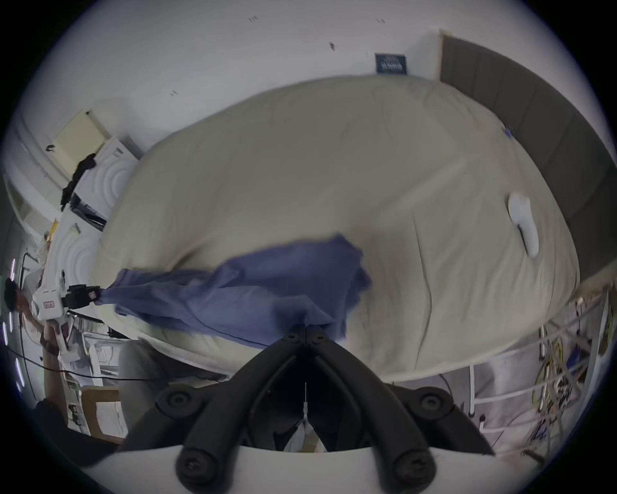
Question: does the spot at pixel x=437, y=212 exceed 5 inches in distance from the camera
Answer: yes

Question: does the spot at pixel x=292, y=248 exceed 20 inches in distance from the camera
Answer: no

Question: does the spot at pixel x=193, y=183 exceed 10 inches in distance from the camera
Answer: yes

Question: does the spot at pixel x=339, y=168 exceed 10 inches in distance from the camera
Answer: yes

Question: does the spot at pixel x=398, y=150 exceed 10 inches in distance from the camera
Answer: yes

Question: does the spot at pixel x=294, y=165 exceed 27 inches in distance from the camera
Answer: no

